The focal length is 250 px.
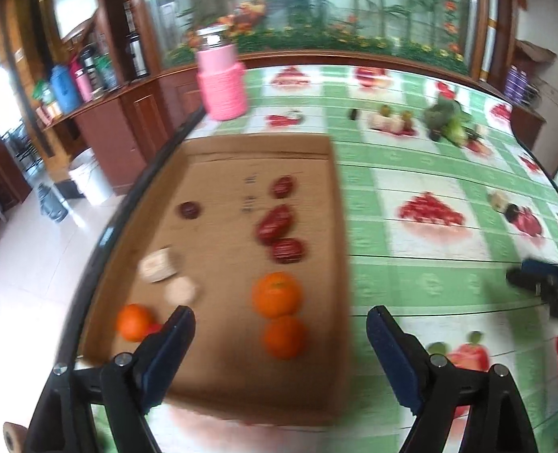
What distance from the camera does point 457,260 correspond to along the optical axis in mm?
204

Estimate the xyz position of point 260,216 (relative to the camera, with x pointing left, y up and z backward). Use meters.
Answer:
(0.019, 0.011, -0.253)

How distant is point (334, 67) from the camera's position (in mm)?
469

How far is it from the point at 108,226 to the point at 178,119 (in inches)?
49.06

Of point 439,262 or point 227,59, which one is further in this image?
point 227,59

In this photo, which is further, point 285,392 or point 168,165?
point 168,165

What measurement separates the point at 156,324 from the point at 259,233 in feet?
0.386

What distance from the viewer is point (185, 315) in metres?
0.099

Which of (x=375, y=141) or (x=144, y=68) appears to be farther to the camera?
(x=144, y=68)

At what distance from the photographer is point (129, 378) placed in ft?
0.193

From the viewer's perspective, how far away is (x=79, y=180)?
131.7 centimetres

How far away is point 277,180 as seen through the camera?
0.867ft

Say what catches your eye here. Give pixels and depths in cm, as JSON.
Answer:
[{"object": "pink container", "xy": [222, 85], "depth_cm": 37.0}, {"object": "tablecloth", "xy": [424, 245], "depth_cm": 21.8}, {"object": "flat cardboard tray", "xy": [219, 157], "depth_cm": 32.6}]

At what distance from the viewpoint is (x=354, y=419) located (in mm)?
128

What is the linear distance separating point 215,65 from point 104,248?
13.05 inches

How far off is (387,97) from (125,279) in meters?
0.580

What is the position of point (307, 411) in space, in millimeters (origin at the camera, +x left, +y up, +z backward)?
(-20, -127, -135)

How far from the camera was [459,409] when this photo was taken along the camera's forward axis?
11.4cm
